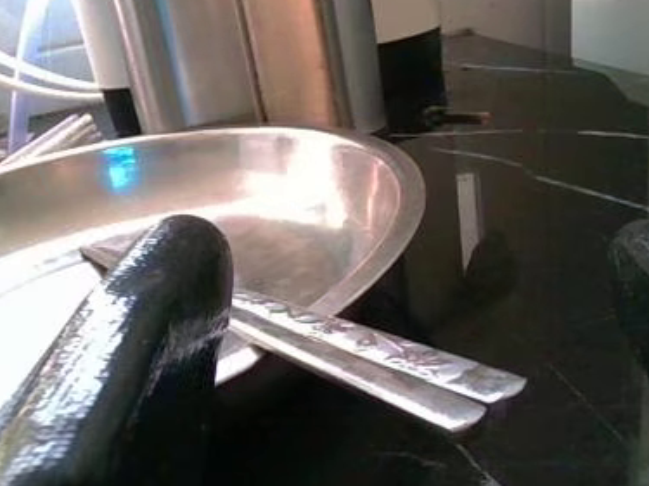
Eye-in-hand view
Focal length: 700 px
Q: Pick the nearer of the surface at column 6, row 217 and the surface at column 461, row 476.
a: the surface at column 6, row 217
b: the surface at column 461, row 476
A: b
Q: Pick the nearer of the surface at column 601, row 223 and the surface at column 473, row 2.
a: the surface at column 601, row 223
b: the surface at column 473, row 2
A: a
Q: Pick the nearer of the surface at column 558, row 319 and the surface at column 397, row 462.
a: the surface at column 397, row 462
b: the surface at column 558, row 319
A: a
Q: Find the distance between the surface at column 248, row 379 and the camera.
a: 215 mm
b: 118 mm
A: b
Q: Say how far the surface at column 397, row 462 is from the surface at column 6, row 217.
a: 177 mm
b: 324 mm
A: a
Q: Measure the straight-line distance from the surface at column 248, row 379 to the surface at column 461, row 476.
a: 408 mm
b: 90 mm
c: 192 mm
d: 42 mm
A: d
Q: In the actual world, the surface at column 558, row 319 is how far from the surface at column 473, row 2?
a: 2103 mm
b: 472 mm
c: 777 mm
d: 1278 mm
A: b
